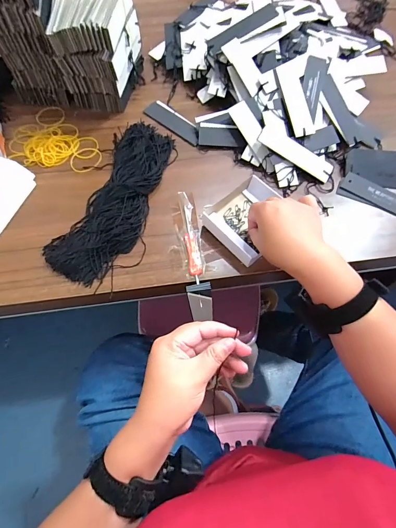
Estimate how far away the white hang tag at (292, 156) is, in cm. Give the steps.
Edges: (262, 131), (330, 175)
Physical size ≈ 12.9 cm
Apparent size = √((330 − 262)² + (175 − 131)²) = 81 px
Focal length ≈ 300 px
Depth = focal length × physical size ÷ apparent size = 300 × 12.9 ÷ 81 = 47.8 cm
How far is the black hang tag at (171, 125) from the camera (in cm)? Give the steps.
Edges: (144, 109), (198, 144)
Physical size ≈ 11.3 cm
Apparent size = √((198 − 144)² + (144 − 109)²) = 64 px
Depth = focal length × physical size ÷ apparent size = 300 × 11.3 ÷ 64 = 53.0 cm
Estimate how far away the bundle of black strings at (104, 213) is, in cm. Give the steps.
Edges: (161, 133), (68, 280)
Physical size ≈ 25.9 cm
Apparent size = √((161 − 68)² + (280 − 133)²) = 174 px
Depth = focal length × physical size ÷ apparent size = 300 × 25.9 ÷ 174 = 44.7 cm
